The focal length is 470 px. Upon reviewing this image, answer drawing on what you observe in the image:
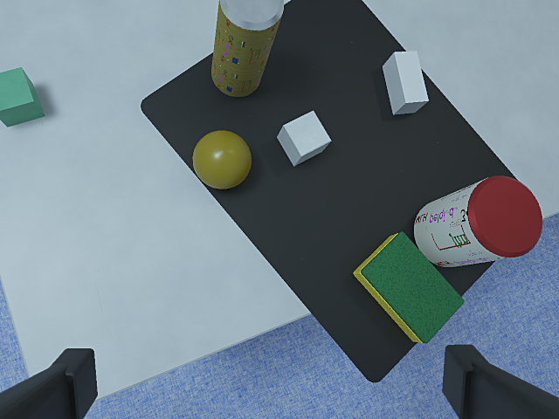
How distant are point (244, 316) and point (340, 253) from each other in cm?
11.8

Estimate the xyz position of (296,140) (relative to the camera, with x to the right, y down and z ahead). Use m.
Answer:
(0.017, -0.068, 0.469)

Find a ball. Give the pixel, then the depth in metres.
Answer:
[222, 159], 0.431 metres

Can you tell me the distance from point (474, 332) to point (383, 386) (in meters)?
0.27

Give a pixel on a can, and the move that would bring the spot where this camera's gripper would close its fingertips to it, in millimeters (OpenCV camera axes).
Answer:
(244,44), offset (-27, -188, 261)

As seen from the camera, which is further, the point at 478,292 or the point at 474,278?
the point at 478,292

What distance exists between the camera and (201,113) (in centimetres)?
49.4

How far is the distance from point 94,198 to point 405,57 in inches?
14.14

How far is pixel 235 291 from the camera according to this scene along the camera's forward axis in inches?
18.32

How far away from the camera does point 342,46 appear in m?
0.54

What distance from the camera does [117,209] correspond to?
1.507 feet

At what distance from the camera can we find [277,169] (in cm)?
49.8

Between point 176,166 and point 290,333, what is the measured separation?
70.3 centimetres

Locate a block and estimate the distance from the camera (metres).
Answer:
[303,138], 0.471 metres

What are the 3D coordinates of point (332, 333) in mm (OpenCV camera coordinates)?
(53, 125, 474)

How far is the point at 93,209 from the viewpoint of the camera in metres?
0.46

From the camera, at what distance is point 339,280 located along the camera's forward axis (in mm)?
487

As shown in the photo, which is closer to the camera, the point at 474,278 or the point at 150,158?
the point at 150,158

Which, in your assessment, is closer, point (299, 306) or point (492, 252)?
point (492, 252)

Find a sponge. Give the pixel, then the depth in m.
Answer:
[409,288], 0.470 m

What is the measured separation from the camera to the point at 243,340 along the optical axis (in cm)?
45.8
